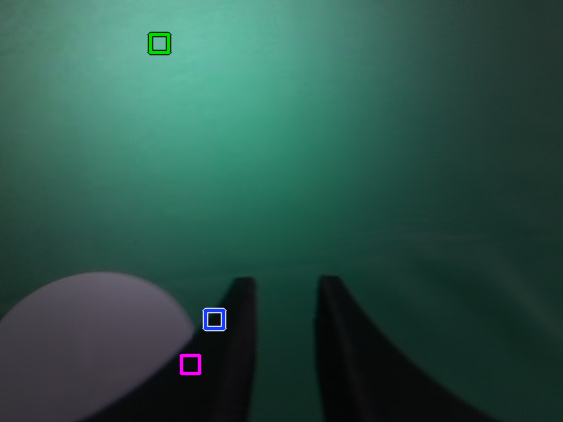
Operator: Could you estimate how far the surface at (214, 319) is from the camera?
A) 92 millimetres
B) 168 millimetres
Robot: A) 92 millimetres
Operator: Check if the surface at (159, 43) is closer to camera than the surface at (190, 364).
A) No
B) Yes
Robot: A) No
